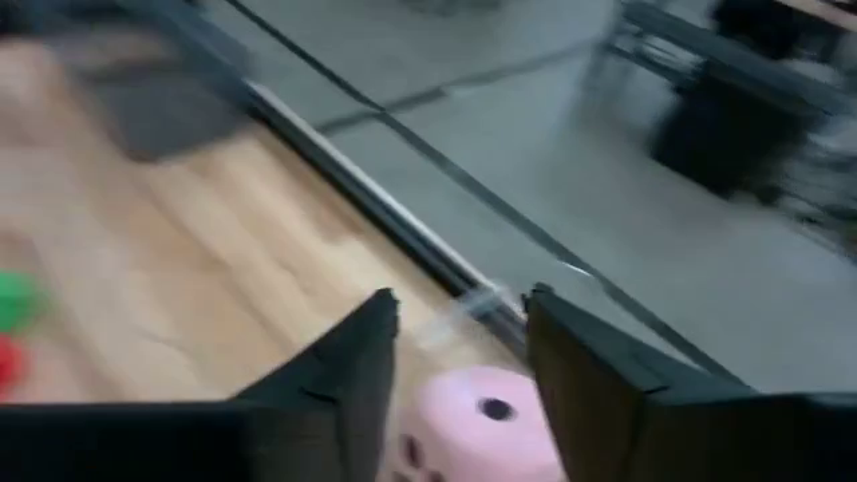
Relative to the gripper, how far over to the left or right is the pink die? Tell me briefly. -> About 1.4 centimeters right, I think.
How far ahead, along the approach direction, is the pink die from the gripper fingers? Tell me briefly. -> 7.4 centimeters forward.
